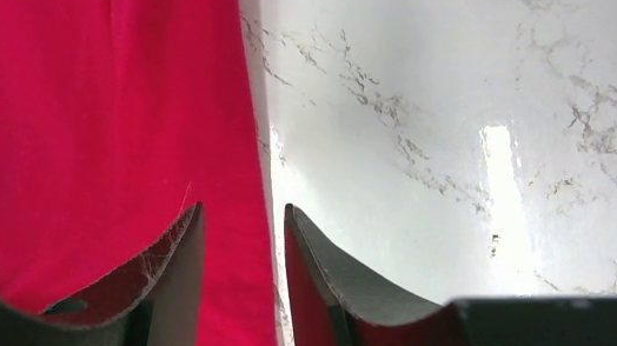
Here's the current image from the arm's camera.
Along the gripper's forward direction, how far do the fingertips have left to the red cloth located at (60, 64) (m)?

0.083 m

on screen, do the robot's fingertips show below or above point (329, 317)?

Above

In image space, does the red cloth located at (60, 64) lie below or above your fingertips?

Above

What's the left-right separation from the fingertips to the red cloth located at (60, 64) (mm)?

Left: 81 mm

